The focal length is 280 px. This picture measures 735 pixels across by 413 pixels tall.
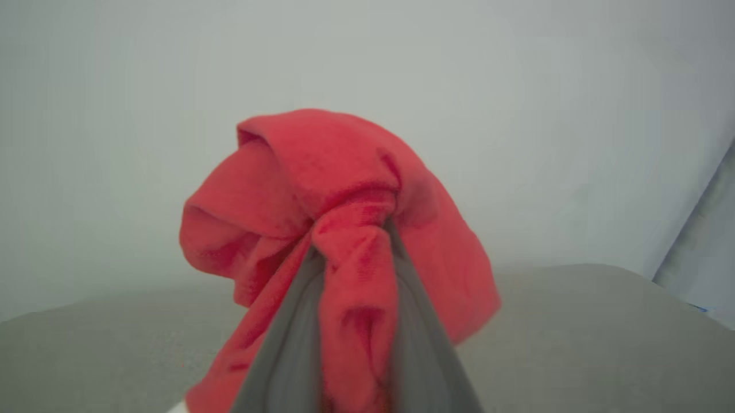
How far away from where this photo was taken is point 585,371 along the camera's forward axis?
0.309m

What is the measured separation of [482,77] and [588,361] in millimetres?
467

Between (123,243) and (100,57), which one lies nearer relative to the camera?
(100,57)

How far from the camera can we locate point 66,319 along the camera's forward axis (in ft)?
1.018

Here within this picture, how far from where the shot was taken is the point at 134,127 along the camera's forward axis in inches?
16.35

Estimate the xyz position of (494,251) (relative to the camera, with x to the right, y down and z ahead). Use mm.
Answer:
(318, 134, 685)

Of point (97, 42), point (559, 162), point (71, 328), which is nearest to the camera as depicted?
point (71, 328)

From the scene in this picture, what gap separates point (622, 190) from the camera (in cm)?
72.6

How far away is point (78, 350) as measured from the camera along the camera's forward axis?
10.77 inches

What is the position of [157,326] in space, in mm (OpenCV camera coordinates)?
(-243, 151, 318)

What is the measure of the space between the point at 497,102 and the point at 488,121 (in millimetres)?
39

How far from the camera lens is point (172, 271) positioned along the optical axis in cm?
51.3

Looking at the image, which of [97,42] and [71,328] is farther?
[97,42]

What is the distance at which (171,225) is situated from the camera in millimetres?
482

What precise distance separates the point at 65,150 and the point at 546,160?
2.926ft

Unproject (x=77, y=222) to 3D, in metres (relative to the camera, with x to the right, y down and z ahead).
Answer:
(-0.479, 0.043, 0.445)

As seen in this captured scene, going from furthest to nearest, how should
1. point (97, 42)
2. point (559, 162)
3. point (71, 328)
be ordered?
point (559, 162) → point (97, 42) → point (71, 328)

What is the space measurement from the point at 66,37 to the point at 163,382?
1.518ft

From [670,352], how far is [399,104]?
53.9 centimetres

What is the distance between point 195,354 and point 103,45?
1.408ft

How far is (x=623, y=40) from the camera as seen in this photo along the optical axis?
551 millimetres

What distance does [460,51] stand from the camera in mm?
488

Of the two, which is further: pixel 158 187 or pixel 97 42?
pixel 158 187
